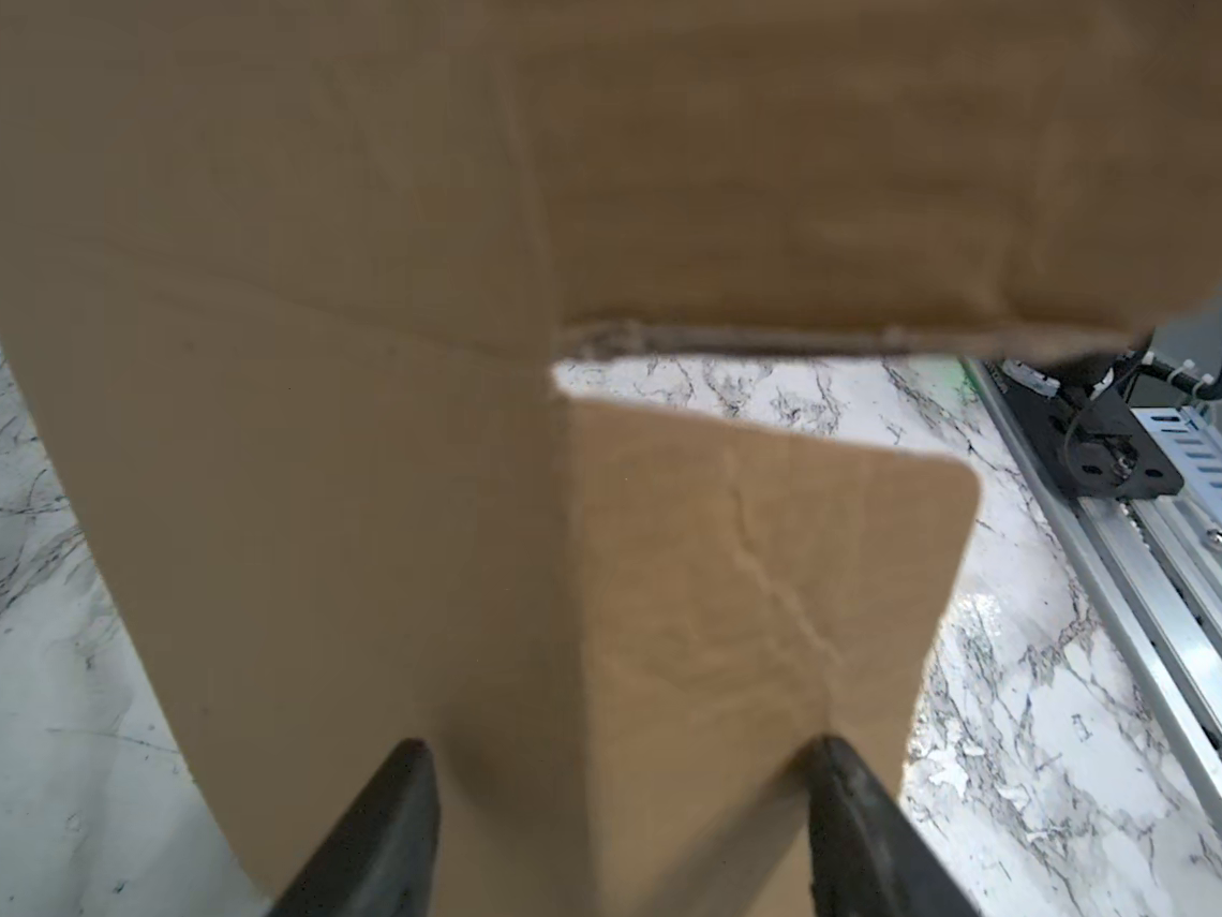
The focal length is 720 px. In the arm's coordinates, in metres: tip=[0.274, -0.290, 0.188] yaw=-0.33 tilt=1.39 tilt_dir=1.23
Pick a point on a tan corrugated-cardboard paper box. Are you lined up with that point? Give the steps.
Tan corrugated-cardboard paper box: at (395, 53)
Going straight down, the gripper lands at: (609, 770)
Offset right in the image: about -0.021 m
Offset up in the image: about 0.013 m
Image right, in the arm's axes = (cos(yaw), sin(yaw)) = (cos(-0.33), sin(-0.33)) = (0.946, -0.324)
Image up, in the arm's axes = (-sin(yaw), cos(yaw)) = (0.324, 0.946)
Move = offset right * image right + offset up * image up = -0.021 * (0.946, -0.324) + 0.013 * (0.324, 0.946) = (-0.016, 0.019) m
Goal = tip + move = (0.274, -0.290) + (-0.016, 0.019) = (0.258, -0.271) m
Distance to move = sqrt((-0.016)^2 + 0.019^2) = 0.025 m
Lined up (within 0.02 m)? 0.025 >= 0.02, so no
